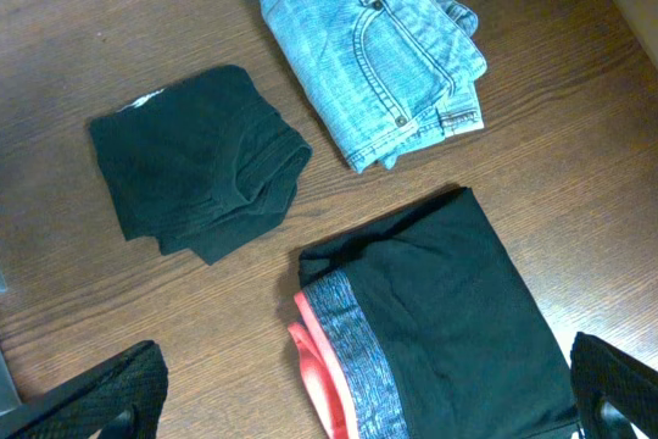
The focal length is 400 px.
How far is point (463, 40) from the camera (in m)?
0.344
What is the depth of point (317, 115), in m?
0.381
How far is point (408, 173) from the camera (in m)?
0.375
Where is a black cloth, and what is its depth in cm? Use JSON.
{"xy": [202, 154], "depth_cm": 33.6}
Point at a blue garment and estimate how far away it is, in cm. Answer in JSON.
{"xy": [386, 60], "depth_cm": 35.3}
